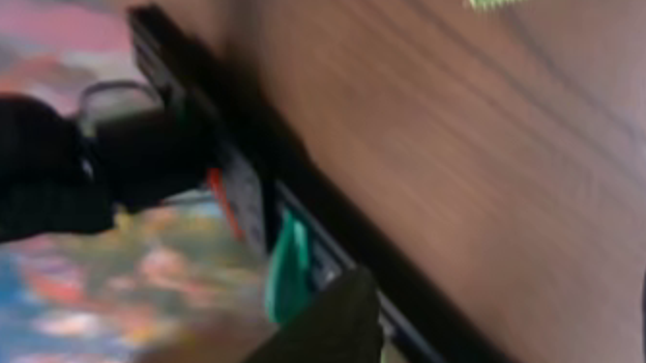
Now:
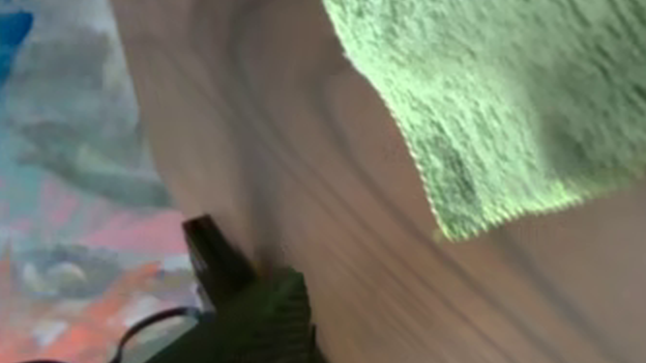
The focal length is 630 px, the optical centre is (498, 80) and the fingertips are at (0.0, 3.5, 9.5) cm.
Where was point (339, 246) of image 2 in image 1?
[335, 25]
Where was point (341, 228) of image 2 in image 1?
[344, 13]
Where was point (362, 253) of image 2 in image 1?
[363, 32]
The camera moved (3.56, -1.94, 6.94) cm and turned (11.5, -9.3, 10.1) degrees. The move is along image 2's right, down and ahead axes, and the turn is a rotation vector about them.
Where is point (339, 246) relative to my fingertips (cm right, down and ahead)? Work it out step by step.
In image 1: (335, 25)
Lens distortion: small
Corrected for the turn = (335, 25) rotated by (-11.5, 9.3, -10.1) degrees = (444, 171)
Disparity in x = 444 - 339 = 105 px
Pixels from centre = 444 - 498 = -54 px
Depth = (focal length * move right - pixels from centre * move ahead) / disparity = (630 * 3.56 - (-54) * 6.94) / 105 = (2242.8 - (-374.76)) / 105 = 2617.56 / 105 = 24.9 cm
Right of the camera = (x - centre x) * depth / focal length = (339 - 498) * 24.9 / 630 = -6.3 cm
Down from the camera = (y - centre y) * depth / focal length = (246 - 80) * 24.9 / 630 = 6.6 cm
From the fingertips = (right, down, depth) - fingertips = (-6.3, 6.6, 24.9) - (0.0, 3.5, 9.5) = (-6.3, 3.1, 15.4) cm
If I closed now, would that point be between the fingertips? no
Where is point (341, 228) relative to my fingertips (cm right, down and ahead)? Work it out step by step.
In image 1: (344, 13)
Lens distortion: small
Corrected for the turn = (344, 13) rotated by (-11.5, 9.3, -10.1) degrees = (451, 158)
Disparity in x = 451 - 341 = 110 px
Pixels from centre = 451 - 498 = -47 px
Depth = (focal length * move right - pixels from centre * move ahead) / disparity = (630 * 3.56 - (-47) * 6.94) / 110 = (2242.8 - (-326.18)) / 110 = 2568.98 / 110 = 23.4 cm
Right of the camera = (x - centre x) * depth / focal length = (341 - 498) * 23.4 / 630 = -5.8 cm
Down from the camera = (y - centre y) * depth / focal length = (228 - 80) * 23.4 / 630 = 5.5 cm
From the fingertips = (right, down, depth) - fingertips = (-5.8, 5.5, 23.4) - (0.0, 3.5, 9.5) = (-5.8, 2.0, 13.9) cm
If I closed now, would that point be between the fingertips? no
